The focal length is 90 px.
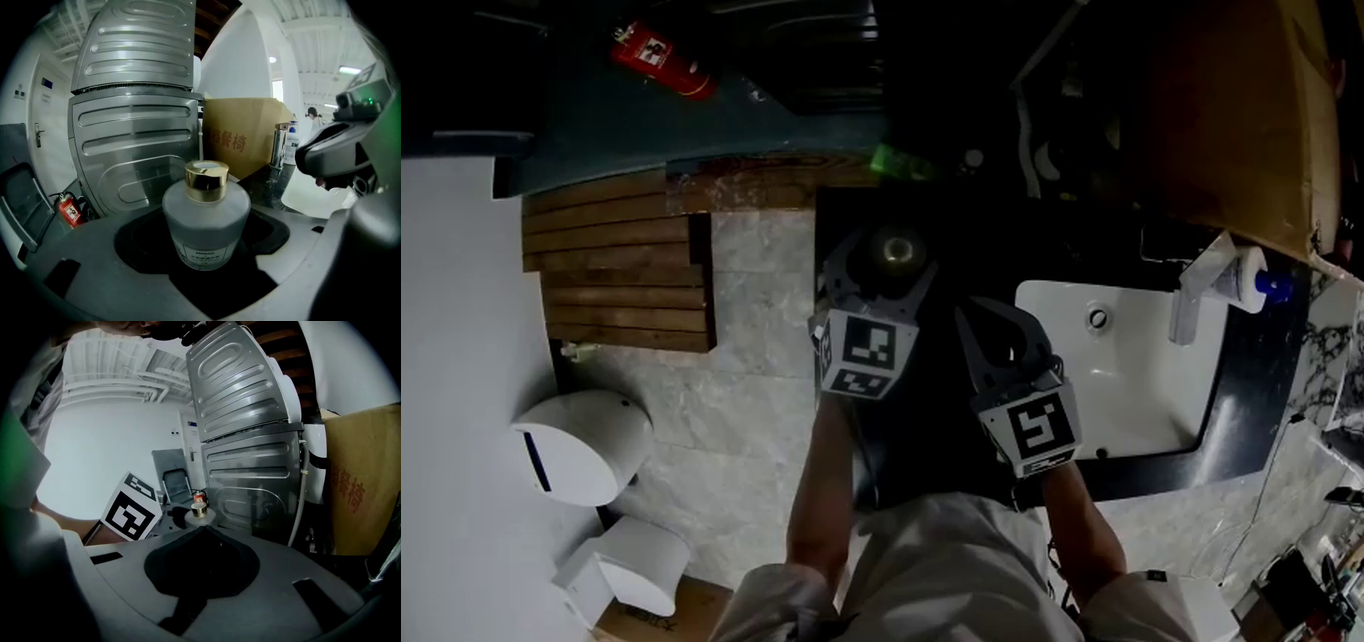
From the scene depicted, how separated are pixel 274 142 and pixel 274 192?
0.21 meters

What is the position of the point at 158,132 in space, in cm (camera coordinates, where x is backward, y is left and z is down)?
(-31.7, 15.9, -9.7)

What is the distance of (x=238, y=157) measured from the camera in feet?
1.59

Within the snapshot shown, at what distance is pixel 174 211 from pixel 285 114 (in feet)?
1.73

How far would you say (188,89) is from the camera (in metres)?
0.34

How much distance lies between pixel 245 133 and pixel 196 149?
0.813ft

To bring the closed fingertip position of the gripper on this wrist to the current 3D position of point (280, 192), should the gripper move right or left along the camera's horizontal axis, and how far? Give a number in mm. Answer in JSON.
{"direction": "right", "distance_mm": 180}

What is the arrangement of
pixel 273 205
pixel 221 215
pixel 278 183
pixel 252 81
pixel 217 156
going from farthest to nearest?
pixel 252 81
pixel 217 156
pixel 278 183
pixel 273 205
pixel 221 215

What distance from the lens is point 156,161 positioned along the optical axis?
33.8 centimetres

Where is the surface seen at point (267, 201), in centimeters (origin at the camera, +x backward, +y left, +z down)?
(-16.2, -13.3, 8.6)

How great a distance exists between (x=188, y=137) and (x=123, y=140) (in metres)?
0.25

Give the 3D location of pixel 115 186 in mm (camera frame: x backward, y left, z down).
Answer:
(-265, 314, 96)

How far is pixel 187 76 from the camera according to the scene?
1.016 ft

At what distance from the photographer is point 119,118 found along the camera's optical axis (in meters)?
0.23

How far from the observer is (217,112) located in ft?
1.75

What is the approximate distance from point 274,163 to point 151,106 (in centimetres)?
49.6

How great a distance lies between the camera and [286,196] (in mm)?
171

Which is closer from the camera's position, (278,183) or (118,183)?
(278,183)

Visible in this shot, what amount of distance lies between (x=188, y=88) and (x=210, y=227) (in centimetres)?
44.2

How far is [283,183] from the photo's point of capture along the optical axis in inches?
8.57

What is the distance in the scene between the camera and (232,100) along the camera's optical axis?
1.427 ft

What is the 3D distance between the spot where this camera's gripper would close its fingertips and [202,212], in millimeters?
42

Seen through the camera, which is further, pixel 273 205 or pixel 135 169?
pixel 135 169

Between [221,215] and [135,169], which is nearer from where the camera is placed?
[221,215]

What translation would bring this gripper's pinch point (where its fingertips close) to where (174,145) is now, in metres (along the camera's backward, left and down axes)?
(-0.256, 0.119, -0.110)

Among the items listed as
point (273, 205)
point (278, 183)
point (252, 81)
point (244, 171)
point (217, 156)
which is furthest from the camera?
point (252, 81)

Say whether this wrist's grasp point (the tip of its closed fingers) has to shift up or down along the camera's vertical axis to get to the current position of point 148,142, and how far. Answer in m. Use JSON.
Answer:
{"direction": "up", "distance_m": 0.115}
